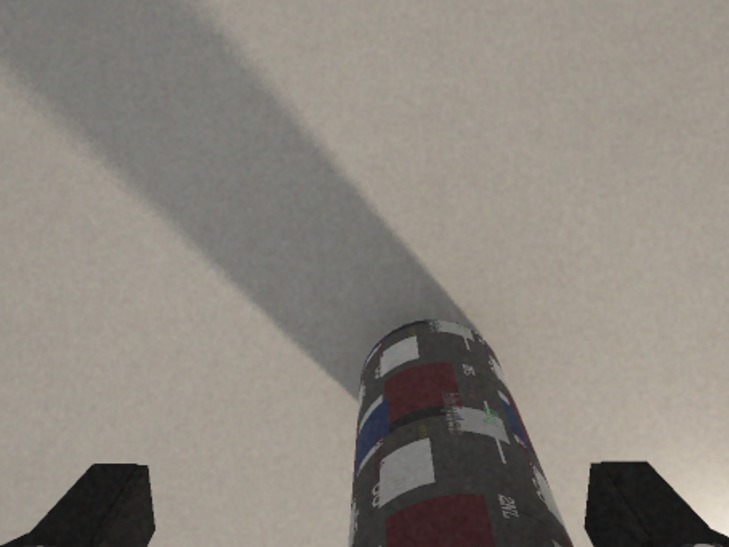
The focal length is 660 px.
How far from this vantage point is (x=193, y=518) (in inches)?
10.71

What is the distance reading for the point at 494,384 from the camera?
0.200 metres

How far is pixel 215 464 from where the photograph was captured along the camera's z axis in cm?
26.4

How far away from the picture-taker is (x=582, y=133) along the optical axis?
22.5 centimetres

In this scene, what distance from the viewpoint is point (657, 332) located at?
0.800 feet

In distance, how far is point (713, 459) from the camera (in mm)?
258

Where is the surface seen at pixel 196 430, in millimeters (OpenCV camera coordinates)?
(-67, 63, 260)

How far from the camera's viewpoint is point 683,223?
232 mm

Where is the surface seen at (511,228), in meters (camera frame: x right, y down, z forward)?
(0.052, -0.016, 0.234)

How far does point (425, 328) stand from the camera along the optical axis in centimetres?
23.2

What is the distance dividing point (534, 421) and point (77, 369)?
0.584 ft

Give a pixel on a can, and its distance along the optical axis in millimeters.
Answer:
[457,530], 127 millimeters
